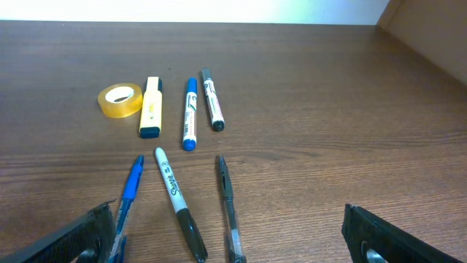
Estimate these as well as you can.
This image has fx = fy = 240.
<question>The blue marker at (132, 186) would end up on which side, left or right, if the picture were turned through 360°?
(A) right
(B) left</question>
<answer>(B) left</answer>
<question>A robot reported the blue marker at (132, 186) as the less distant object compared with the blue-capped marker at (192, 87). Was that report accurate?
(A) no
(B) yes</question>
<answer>(B) yes</answer>
